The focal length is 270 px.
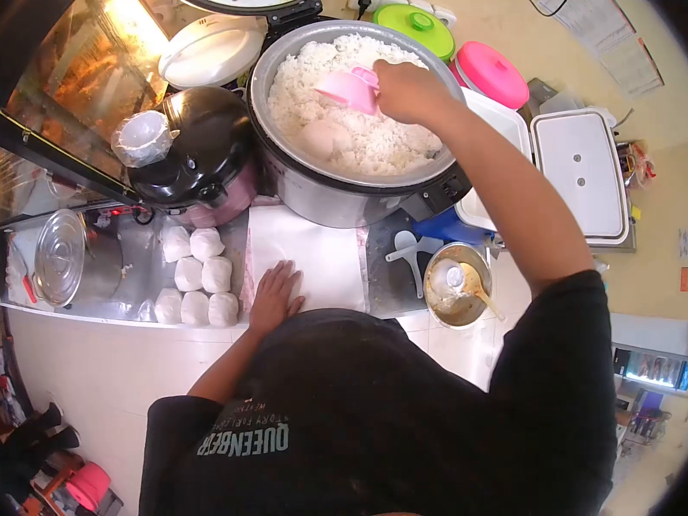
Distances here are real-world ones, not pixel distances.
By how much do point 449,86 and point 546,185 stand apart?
0.31m

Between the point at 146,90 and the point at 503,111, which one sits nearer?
the point at 146,90

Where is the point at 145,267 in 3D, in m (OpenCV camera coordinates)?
(-0.501, 0.024, 0.530)

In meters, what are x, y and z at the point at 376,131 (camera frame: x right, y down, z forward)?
(0.054, -0.210, 0.401)

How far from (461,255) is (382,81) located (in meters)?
0.53

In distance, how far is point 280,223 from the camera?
2.009 feet

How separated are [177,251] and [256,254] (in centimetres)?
18.9

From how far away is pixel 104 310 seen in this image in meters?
0.49

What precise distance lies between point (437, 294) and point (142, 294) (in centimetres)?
76.5

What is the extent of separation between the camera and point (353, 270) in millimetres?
623

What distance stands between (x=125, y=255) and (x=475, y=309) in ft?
3.10

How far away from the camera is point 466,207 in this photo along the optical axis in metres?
0.43

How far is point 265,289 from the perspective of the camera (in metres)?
0.56

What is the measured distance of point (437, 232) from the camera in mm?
647

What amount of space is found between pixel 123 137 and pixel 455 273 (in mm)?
775

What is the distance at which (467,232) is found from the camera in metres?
0.62

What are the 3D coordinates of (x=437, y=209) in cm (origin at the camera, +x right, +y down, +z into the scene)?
(13.6, -7.1, 36.3)

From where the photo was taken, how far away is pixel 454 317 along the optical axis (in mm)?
642

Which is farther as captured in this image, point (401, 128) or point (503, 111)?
point (503, 111)

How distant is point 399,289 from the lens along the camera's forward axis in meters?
0.66

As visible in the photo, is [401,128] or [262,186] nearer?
[401,128]
